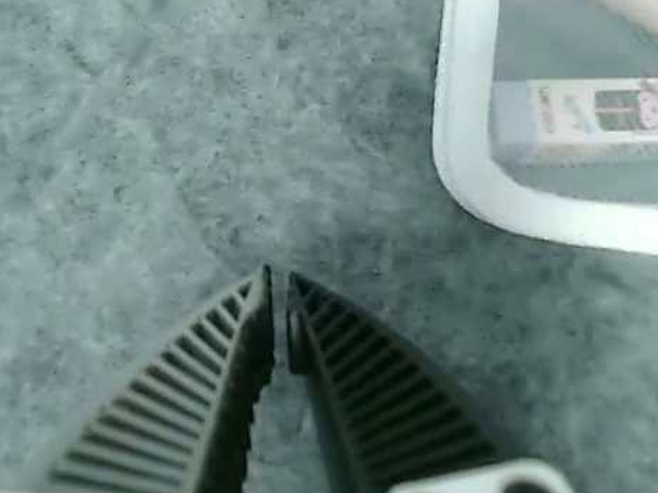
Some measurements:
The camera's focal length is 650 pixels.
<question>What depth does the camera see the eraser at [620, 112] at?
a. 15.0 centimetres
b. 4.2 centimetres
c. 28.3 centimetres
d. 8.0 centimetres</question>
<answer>a. 15.0 centimetres</answer>
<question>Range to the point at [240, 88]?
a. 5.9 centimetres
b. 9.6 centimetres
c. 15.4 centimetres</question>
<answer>c. 15.4 centimetres</answer>
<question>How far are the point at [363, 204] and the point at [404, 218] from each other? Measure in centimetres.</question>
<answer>1.0 centimetres</answer>
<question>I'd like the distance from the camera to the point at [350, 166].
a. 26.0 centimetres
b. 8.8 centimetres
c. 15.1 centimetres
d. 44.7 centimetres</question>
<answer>c. 15.1 centimetres</answer>
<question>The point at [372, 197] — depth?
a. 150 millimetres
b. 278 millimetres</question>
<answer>a. 150 millimetres</answer>
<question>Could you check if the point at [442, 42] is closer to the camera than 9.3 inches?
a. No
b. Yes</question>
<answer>b. Yes</answer>
